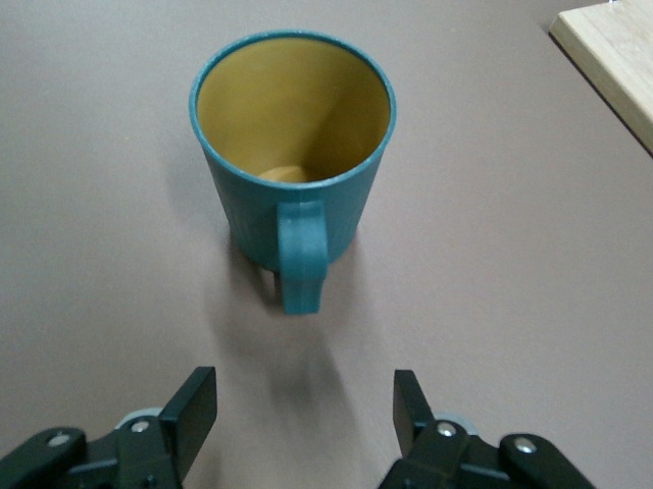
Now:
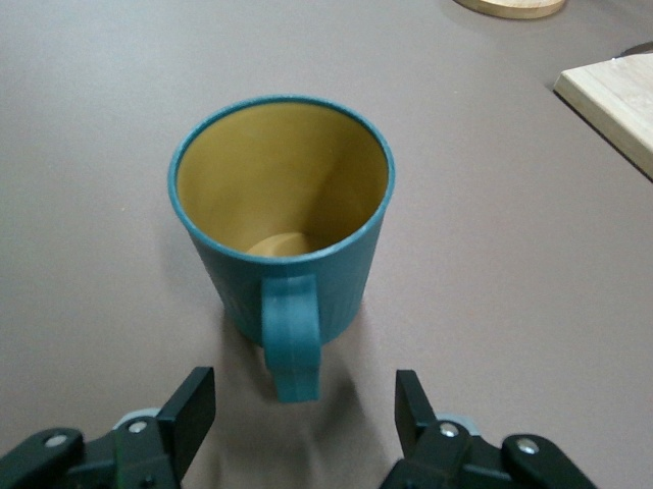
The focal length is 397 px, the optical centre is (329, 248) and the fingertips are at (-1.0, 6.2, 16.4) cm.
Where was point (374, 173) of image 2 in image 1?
[377, 111]
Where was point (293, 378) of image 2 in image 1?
[300, 291]
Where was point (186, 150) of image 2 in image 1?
[204, 79]
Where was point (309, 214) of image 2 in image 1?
[309, 148]
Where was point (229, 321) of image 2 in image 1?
[235, 244]
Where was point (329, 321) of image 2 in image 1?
[331, 243]
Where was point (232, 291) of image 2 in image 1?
[244, 214]
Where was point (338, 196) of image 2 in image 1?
[339, 132]
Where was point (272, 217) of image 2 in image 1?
[276, 149]
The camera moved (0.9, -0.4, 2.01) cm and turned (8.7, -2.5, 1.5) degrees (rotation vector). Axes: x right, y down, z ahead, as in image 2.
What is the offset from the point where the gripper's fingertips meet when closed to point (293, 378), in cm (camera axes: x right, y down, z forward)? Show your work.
In image 1: (300, 291)
Lens distortion: small
With the camera's turn undone = (300, 291) rotated by (-8.7, 2.5, -1.5) degrees = (319, 354)
Disparity in x = 319 − 293 = 26 px
Pixels from centre = 319 − 329 = -10 px
Depth = (focal length × move right − pixels from centre × move ahead) / disparity = (397 × 0.9 − (-10) × 2.01) / 26 = (357.3 − (-20.1)) / 26 = 377.4 / 26 = 14.5 cm
Right of the camera = (x − centre x) × depth / focal length = (293 − 329) × 14.5 / 397 = -1.3 cm
Down from the camera = (y − centre y) × depth / focal length = (378 − 248) × 14.5 / 397 = 4.7 cm
From the fingertips = (right, down, depth) − fingertips = (-1.3, 4.7, 14.5) − (-1.0, 6.2, 16.4) = (-0.3, -1.5, -1.9) cm
Would the fingertips close on that exact spot? maybe
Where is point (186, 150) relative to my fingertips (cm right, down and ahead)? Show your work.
In image 1: (204, 79)
Lens distortion: small
With the camera's turn undone = (204, 79) rotated by (-8.7, 2.5, -1.5) degrees = (225, 151)
Disparity in x = 225 − 186 = 39 px
Pixels from centre = 225 − 329 = -104 px
Depth = (focal length × move right − pixels from centre × move ahead) / disparity = (397 × 0.9 − (-104) × 2.01) / 39 = (357.3 − (-209.04)) / 39 = 566.34 / 39 = 14.5 cm
Right of the camera = (x − centre x) × depth / focal length = (186 − 329) × 14.5 / 397 = -5.2 cm
Down from the camera = (y − centre y) × depth / focal length = (150 − 248) × 14.5 / 397 = -3.6 cm
From the fingertips = (right, down, depth) − fingertips = (-5.2, -3.6, 14.5) − (-1.0, 6.2, 16.4) = (-4.2, -9.8, -1.9) cm
Would the fingertips close on that exact spot? no
